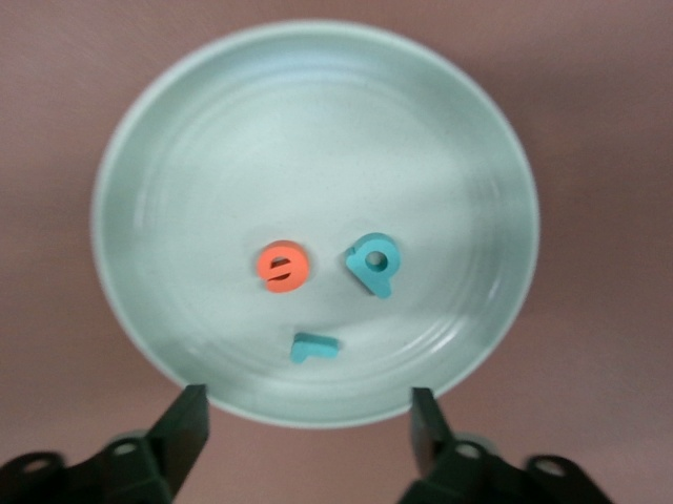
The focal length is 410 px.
TCP correction for the round pale mint-green plate at 319,135	Right: 0 centimetres and up: 11 centimetres
